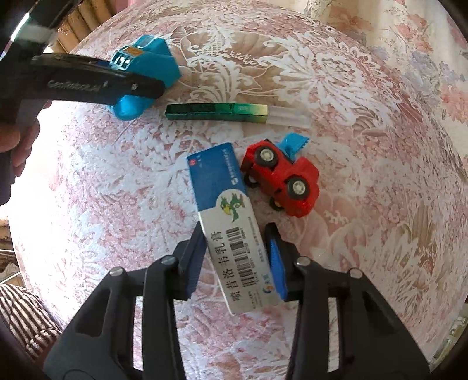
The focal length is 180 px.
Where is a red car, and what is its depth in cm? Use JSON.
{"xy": [288, 181], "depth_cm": 11.1}
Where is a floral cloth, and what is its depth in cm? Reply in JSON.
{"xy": [113, 199], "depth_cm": 14.5}
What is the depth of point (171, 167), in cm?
15.0
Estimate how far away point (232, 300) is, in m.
0.093
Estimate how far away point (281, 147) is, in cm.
12.9
